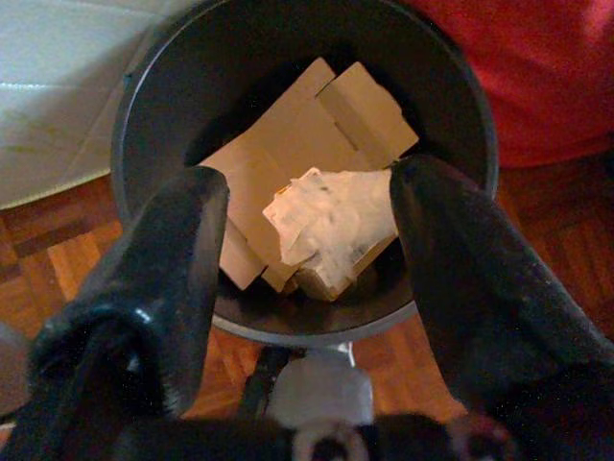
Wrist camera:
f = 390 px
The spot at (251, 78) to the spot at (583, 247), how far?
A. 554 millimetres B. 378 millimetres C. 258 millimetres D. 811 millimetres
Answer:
A
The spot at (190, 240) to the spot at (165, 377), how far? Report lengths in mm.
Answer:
22 millimetres
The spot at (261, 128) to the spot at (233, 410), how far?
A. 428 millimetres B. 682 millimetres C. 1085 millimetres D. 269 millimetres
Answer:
A
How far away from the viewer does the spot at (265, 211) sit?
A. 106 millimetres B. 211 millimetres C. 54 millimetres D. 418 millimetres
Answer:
D
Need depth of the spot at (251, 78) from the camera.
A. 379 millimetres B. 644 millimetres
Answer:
A
